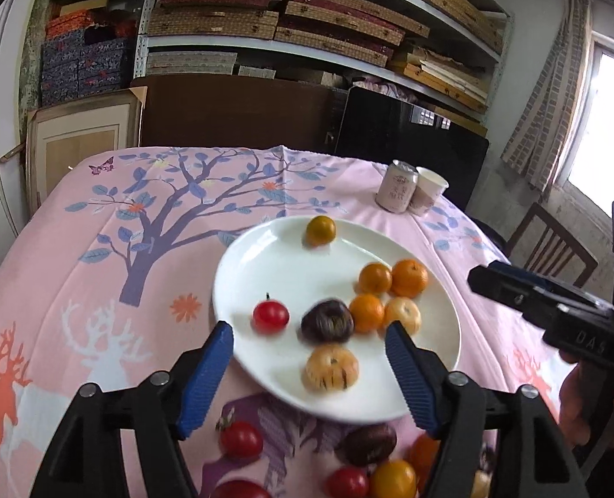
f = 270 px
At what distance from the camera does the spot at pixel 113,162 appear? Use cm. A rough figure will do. The camera is 42 centimeters from the spot at pixel 113,162.
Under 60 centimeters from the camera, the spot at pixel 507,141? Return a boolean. false
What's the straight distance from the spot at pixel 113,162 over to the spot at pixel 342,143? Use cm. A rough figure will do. Roughly 94 centimeters.
